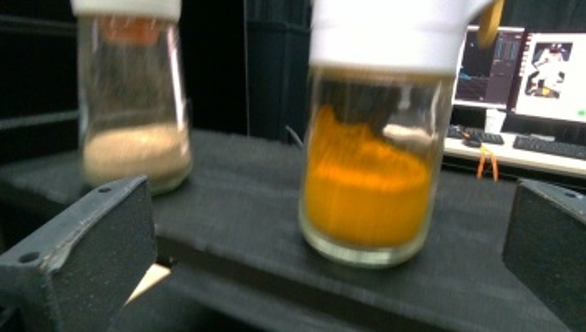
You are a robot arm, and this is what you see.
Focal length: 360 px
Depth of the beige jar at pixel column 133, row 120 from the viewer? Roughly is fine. 19 cm
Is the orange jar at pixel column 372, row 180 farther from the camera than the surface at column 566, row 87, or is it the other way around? the surface at column 566, row 87
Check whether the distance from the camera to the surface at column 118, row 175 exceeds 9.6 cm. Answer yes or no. yes
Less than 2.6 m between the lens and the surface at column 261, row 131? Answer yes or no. yes
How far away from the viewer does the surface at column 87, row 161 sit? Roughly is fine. 19 cm
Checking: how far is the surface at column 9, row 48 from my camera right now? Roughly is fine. 88 cm
